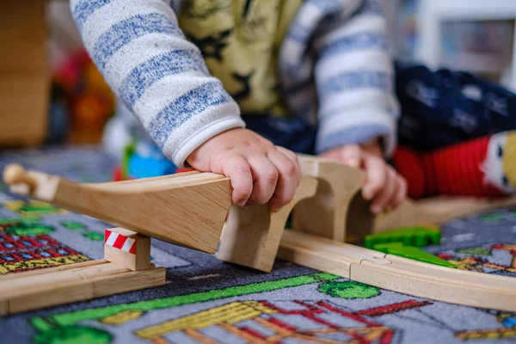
I need to know: is the red and white striped barrier over 0.21 meters from the camera? Return a boolean.
true
Estimate the camera's range to the green plastic toy at column 408, row 243.
around 0.594 meters
What distance is the spot at column 177, row 98 from the camera at?
around 0.519 meters
Determine the distance from the green plastic toy at column 408, row 243 to the red and white striped barrier at column 119, row 242.
around 0.207 meters
Tell me the distance from the viewpoint to the spot at column 359, row 59.
around 0.689 meters
Determine the distance from the spot at column 177, row 98 to the spot at column 463, row 82.
around 0.338 meters
Next, the distance between the spot at column 414, row 83 and the spot at column 359, row 59.
around 0.103 meters
Tell me the distance from the viewpoint to the spot at column 463, row 82.
around 0.770 meters
